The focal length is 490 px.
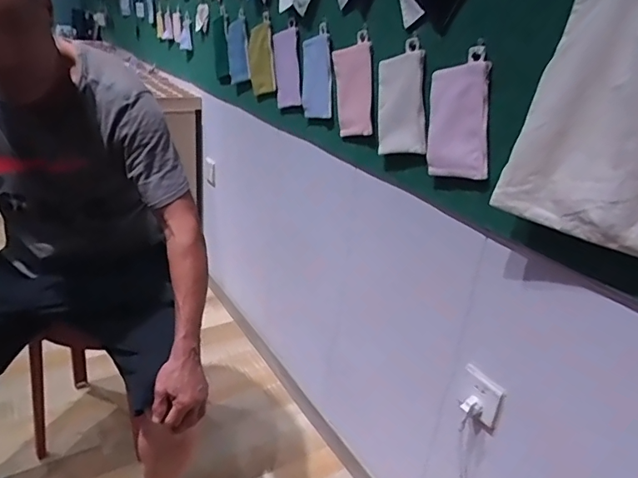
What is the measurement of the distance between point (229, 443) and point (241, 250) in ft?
2.08

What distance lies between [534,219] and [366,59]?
502 millimetres

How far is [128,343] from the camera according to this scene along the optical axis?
3.121ft

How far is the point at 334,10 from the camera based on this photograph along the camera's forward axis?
42.09 inches

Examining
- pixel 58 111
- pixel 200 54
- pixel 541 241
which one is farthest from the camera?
pixel 200 54

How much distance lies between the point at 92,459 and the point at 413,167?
1076 mm

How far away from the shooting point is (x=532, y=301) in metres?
0.81

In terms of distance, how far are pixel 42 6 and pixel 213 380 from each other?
114.9 centimetres

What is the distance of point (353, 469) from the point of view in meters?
1.29

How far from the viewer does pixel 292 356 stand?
1507 mm

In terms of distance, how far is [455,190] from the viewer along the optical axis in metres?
0.85

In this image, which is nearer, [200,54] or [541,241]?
[541,241]

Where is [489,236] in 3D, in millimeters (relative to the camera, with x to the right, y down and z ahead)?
(285, -3, 818)

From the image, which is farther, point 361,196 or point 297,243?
point 297,243

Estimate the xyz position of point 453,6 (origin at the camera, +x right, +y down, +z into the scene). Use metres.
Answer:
(0.224, -0.388, 0.816)

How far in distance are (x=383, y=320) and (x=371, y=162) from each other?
0.41 m

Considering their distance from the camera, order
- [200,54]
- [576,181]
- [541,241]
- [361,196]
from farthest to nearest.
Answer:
1. [200,54]
2. [361,196]
3. [541,241]
4. [576,181]

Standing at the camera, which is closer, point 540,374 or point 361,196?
point 540,374

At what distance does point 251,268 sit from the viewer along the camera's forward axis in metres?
1.70

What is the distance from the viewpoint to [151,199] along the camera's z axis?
923 millimetres

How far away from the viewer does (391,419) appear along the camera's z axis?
1.21 meters

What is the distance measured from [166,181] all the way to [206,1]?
943mm

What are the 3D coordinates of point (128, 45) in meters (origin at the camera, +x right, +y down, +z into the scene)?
(-0.915, -0.931, 2.351)
